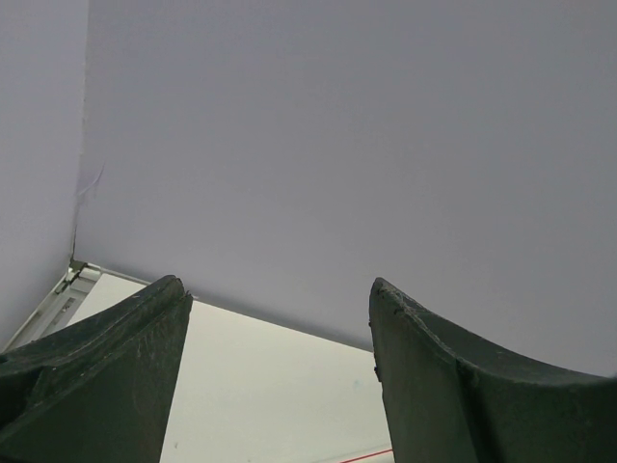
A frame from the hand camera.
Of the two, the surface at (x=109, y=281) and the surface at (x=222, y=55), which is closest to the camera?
The surface at (x=222, y=55)
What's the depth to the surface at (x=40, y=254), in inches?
22 inches
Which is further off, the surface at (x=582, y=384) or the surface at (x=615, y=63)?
The surface at (x=615, y=63)
